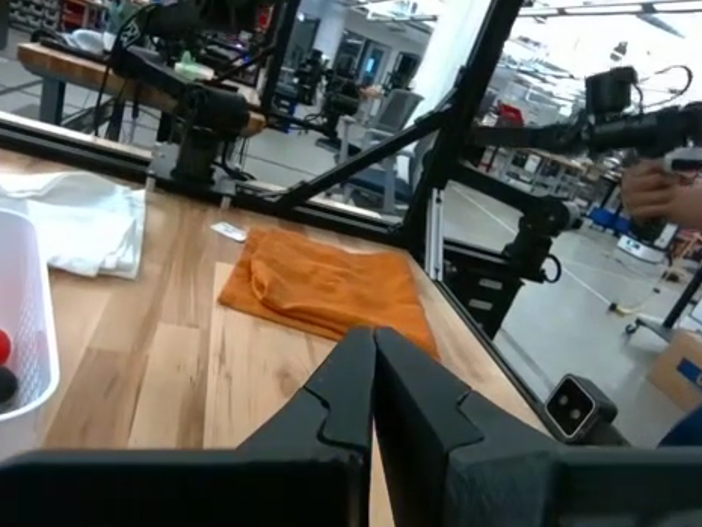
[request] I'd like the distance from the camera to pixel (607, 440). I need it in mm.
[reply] 418 millimetres.
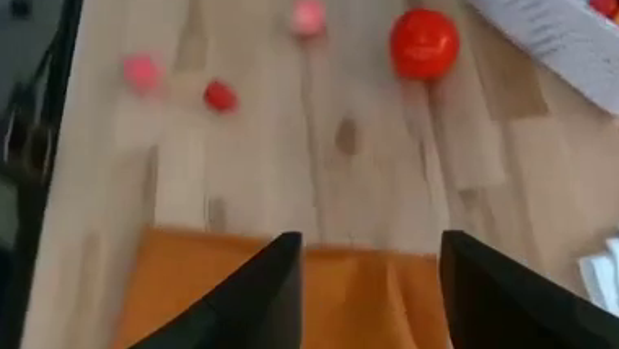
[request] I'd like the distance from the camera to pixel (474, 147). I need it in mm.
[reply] 389 millimetres.
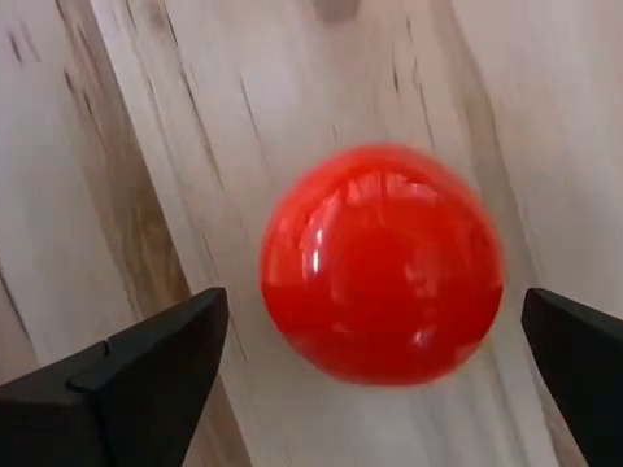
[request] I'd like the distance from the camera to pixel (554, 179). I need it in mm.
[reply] 120 millimetres.
